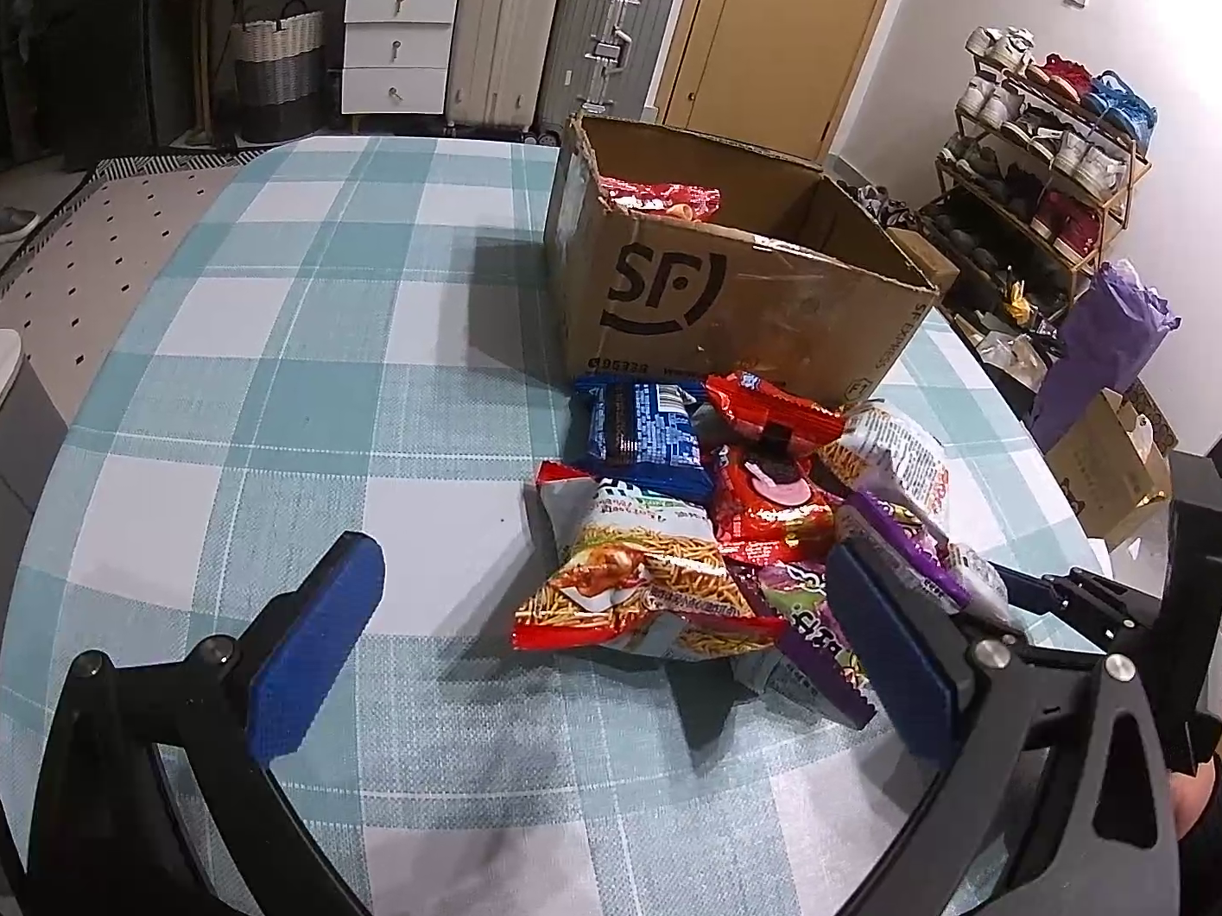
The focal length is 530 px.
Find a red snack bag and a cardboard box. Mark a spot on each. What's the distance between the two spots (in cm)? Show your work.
Red snack bag: at (755, 406), depth ≈ 24.1 cm
Cardboard box: at (654, 296), depth ≈ 24.4 cm
Difference across the image ≈ 6.9 cm
Depth difference = 24.4 − 24.1 = 0.3 cm
Distance = √(difference across the image² + depth difference²) = √(6.9² + 0.3²) = 6.9 cm
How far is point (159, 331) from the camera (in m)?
0.242
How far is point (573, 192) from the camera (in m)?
0.283
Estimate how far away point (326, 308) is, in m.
0.290
